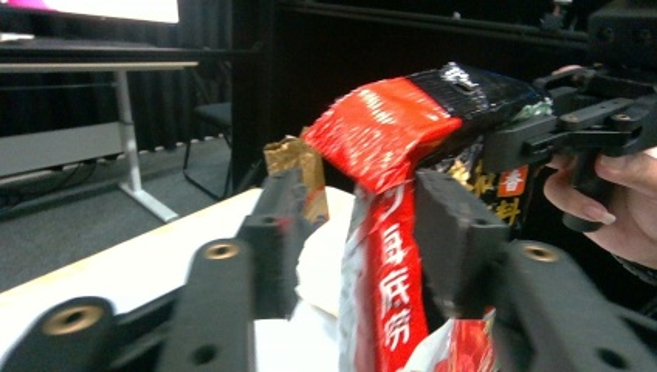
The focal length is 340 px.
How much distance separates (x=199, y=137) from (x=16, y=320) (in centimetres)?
239.1

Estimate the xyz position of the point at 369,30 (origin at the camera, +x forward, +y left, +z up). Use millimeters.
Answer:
(1211, -147, 565)

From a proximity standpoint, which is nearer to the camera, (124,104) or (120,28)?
(124,104)

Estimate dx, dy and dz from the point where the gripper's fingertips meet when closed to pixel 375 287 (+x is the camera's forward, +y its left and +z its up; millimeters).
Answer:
(38, -12, -38)

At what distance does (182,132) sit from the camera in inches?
95.46

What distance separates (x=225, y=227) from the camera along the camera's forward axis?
1.765 ft

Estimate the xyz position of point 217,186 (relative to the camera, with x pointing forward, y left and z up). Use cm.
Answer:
(198.6, 65.5, -0.1)

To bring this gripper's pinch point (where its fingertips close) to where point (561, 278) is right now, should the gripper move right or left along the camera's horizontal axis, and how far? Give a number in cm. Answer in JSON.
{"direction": "right", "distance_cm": 3.4}

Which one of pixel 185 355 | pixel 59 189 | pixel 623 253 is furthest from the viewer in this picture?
pixel 59 189

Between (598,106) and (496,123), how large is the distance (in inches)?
2.83

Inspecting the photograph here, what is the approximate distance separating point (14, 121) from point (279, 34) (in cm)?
124.0

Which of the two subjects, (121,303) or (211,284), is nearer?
(211,284)

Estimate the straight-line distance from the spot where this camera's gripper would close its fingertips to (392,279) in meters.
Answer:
0.056

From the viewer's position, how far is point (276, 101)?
143.8cm

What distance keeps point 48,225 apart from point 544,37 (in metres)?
1.994

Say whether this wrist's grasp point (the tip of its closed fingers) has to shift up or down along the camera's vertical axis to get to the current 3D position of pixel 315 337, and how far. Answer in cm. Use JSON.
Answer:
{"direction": "down", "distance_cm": 15.9}

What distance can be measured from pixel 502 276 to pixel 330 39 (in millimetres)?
1365

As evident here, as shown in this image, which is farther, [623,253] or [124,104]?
[124,104]

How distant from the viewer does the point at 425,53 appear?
112.3 centimetres

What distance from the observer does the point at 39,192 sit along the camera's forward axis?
5.478 feet

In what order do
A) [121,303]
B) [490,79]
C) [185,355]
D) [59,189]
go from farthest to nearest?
1. [59,189]
2. [121,303]
3. [490,79]
4. [185,355]

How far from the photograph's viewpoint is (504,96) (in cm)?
17.1

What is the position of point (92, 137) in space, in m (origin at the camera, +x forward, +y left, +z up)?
(1.528, 1.082, 0.226)

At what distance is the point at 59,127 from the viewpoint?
1.619m

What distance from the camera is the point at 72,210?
1.600 meters

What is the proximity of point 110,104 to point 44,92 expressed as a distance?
28.4 cm

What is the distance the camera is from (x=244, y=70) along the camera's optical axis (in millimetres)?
1381
